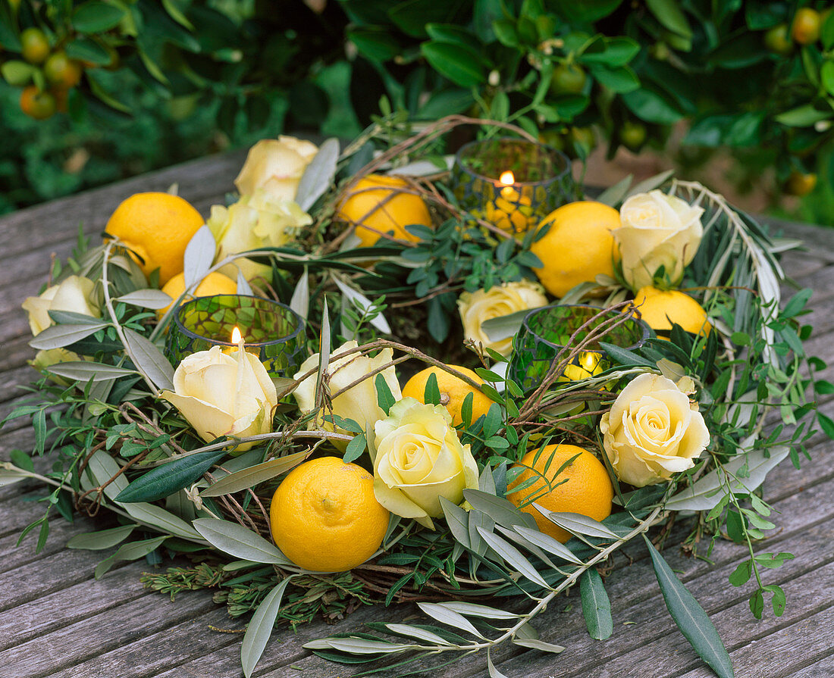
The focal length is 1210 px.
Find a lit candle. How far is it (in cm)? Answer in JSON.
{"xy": [509, 207], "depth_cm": 82.2}
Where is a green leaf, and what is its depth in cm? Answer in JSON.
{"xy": [719, 479], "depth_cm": 65.9}
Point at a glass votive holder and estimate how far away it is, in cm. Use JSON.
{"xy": [557, 335], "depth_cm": 74.1}
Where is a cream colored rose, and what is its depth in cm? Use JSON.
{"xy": [420, 461], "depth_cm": 62.5}
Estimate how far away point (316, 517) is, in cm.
62.4
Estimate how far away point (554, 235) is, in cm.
79.7
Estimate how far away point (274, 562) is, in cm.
63.8
